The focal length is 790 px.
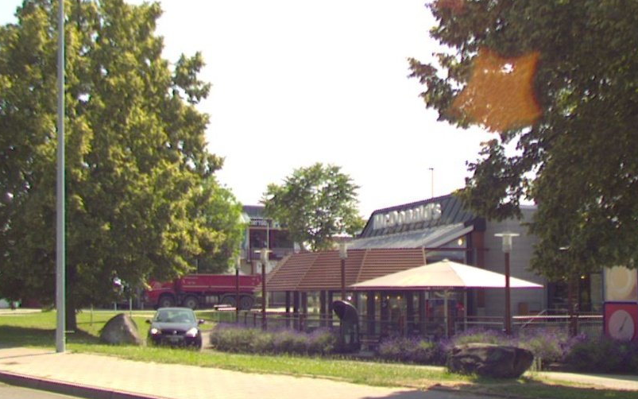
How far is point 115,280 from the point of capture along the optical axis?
24705mm

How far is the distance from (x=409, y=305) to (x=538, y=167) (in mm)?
17685

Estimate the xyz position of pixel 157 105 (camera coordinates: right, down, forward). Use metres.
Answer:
(-4.74, -2.66, 23.46)

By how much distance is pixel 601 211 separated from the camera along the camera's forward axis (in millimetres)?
12603

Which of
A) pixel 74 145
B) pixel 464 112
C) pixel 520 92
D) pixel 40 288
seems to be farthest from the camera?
pixel 40 288

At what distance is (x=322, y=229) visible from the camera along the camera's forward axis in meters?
45.3

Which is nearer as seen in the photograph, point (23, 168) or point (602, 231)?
point (602, 231)

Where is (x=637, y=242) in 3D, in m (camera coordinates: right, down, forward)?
(4.01, 0.53, 10.08)

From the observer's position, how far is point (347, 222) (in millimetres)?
48780

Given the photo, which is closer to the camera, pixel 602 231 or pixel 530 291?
pixel 602 231

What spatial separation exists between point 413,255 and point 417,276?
5.12 metres

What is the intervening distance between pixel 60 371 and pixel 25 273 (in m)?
8.33

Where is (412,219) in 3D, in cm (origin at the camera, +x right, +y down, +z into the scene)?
(377, 81, 3210)

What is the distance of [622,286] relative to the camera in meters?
19.5

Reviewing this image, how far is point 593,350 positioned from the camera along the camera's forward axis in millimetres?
17225

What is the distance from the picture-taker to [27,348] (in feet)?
60.3

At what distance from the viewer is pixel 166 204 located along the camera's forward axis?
21410mm

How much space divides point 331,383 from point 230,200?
53.4m

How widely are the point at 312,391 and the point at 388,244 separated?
22.1 meters

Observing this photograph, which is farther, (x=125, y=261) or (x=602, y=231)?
(x=125, y=261)

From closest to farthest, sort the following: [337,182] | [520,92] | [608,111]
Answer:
[520,92]
[608,111]
[337,182]

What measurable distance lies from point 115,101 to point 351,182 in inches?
1042

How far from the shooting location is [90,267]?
23.1 meters
